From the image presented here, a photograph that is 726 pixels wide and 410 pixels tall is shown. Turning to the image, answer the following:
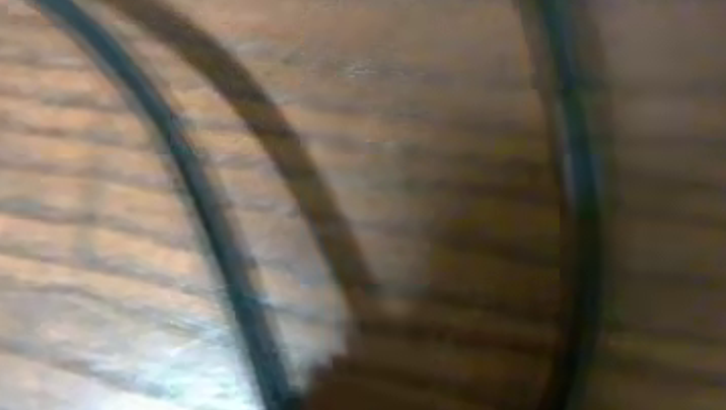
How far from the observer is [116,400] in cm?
10.2

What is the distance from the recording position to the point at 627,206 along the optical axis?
0.304 feet

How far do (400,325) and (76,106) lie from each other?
6.3 cm

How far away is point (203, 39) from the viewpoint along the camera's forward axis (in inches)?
4.00

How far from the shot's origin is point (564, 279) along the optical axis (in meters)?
0.093

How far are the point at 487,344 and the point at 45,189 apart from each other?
0.074 m

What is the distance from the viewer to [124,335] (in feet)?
0.336

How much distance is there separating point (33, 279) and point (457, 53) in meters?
0.077

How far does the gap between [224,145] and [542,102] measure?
0.046 meters

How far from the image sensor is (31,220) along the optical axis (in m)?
0.105

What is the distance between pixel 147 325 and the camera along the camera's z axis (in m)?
0.102

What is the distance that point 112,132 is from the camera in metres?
0.103

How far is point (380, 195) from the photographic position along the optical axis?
97 mm

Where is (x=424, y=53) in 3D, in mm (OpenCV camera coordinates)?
(8, -21, 97)

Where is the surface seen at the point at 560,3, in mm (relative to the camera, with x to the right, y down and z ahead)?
(26, -27, 95)

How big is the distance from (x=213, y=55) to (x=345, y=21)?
21mm

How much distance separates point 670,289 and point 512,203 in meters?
0.023

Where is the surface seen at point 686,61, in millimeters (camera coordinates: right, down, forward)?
(42, -18, 92)
